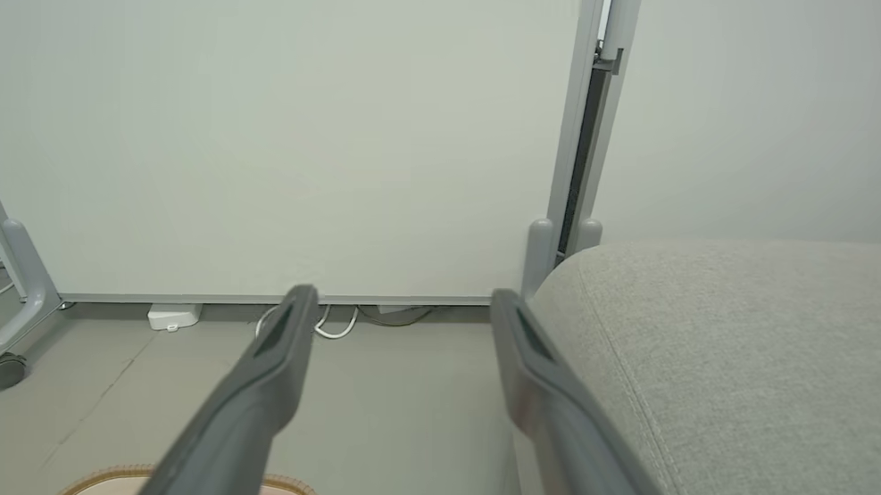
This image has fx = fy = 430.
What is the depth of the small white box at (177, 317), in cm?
82.6
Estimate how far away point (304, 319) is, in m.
0.095
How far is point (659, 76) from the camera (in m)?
0.594
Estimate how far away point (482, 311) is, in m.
0.901
